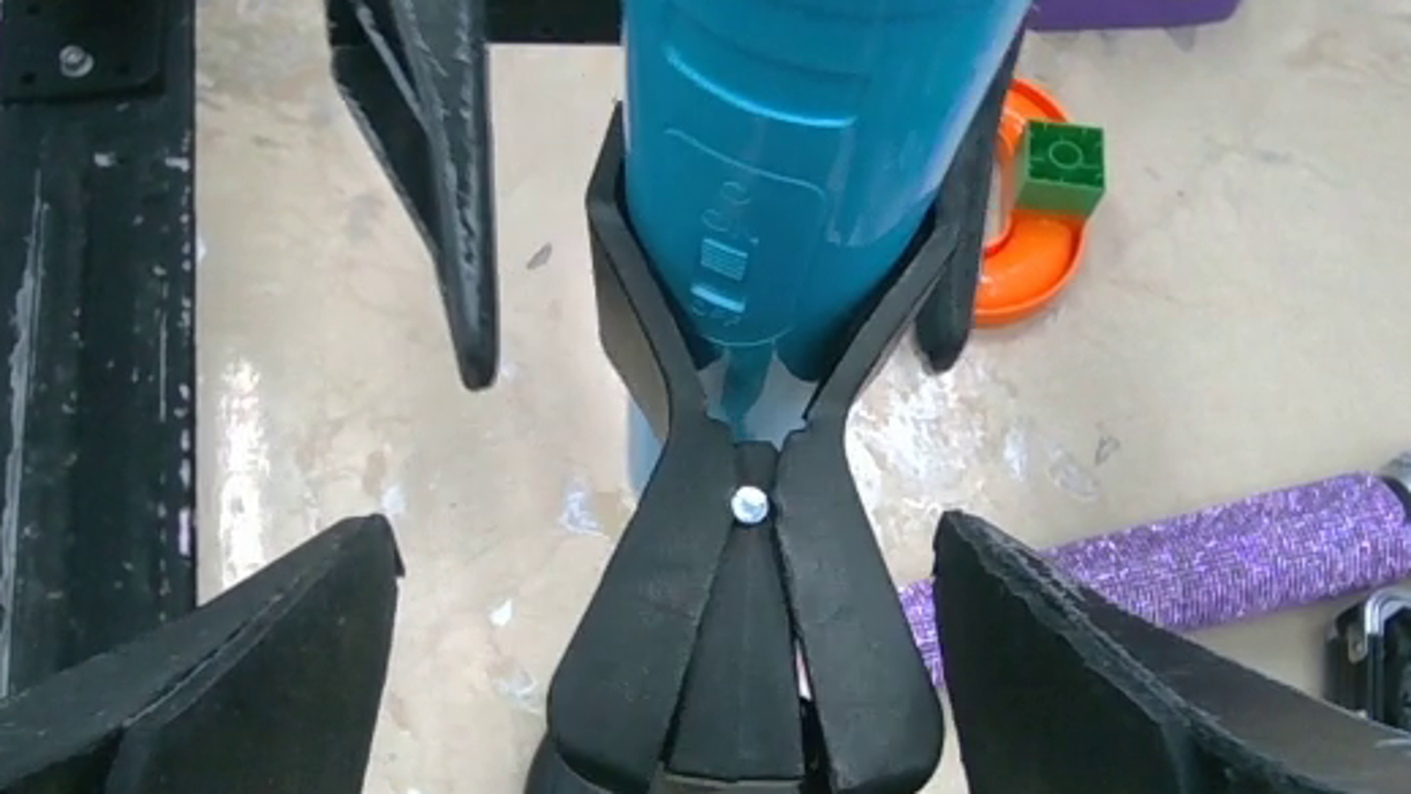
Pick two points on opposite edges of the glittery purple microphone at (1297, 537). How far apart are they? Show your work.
Real size ≈ 3.9 cm
Edges: (1288, 489), (1309, 601)
Size in pixels = √((1309 − 1288)² + (601 − 489)²) = 114 px
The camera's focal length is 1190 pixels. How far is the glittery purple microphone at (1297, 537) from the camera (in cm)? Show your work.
Depth = focal length × real size / size in pixels = 1190 × 3.9 / 114 = 40.7 cm
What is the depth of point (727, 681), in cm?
12.7
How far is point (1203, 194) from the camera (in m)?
0.51
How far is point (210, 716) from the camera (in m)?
0.10
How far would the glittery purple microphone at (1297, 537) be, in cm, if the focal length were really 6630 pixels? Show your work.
Depth = focal length × real size / size in pixels = 6630 × 3.9 / 114 = 226.8 cm
